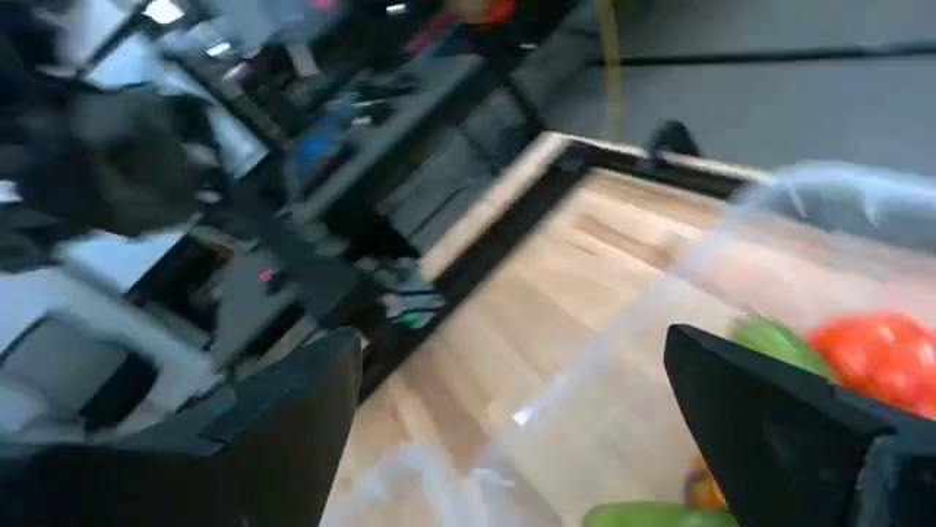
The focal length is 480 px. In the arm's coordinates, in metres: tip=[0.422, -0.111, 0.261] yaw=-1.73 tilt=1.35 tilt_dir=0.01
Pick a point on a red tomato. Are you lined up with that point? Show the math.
Red tomato: pixel (875, 346)
Spot straight below the gripper: below the image
Gap right in the image ≈ 0.095 m
Gap up in the image ≈ 0.093 m
Image right, in the arm's axes = (cos(yaw), sin(yaw)) = (cos(-1.73), sin(-1.73)) = (-0.159, -0.987)
Image up, in the arm's axes = (-sin(yaw), cos(yaw)) = (0.987, -0.159)
Move = gap right × image right + gap up × image up = 0.095 × (-0.159, -0.987) + 0.093 × (0.987, -0.159) = (0.077, -0.109) m
Target = tip + move = (0.422, -0.111) + (0.077, -0.109) = (0.499, -0.220) m
Length of the move = √(0.077² + (-0.109)²) = 0.133 m
Lined up (within 0.02 m)? 0.133 ≥ 0.02, so no
